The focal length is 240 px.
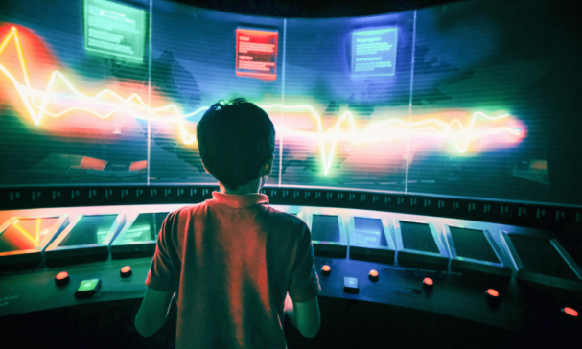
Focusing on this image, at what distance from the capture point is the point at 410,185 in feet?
6.06

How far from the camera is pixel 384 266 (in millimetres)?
1440

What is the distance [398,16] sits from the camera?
1.82 metres

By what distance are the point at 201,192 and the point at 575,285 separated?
7.47 feet

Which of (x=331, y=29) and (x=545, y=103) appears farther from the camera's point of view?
(x=331, y=29)

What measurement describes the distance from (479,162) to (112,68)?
2.75 metres

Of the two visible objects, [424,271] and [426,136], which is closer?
[424,271]

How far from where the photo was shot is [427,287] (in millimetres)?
1231

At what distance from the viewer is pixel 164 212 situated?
1.85 meters

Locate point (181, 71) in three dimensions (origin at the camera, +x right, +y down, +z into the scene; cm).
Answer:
(-89, -84, 199)

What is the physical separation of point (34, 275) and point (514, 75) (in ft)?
9.92

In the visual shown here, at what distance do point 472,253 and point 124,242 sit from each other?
6.88 feet

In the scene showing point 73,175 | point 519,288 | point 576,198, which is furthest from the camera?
point 73,175

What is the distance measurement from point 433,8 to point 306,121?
4.03 ft

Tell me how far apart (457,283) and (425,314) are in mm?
338

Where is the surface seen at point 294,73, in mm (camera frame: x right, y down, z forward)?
(35, -863, 2057)

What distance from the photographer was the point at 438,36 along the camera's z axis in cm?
174

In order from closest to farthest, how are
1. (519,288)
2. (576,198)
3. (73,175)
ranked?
(519,288), (576,198), (73,175)

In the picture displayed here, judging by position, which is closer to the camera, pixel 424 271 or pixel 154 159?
pixel 424 271

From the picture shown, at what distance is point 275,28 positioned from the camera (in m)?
2.06

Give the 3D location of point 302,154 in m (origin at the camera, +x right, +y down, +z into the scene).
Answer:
(0.10, -0.17, 2.08)

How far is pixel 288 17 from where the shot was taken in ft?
6.52

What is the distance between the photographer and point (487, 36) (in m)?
1.60
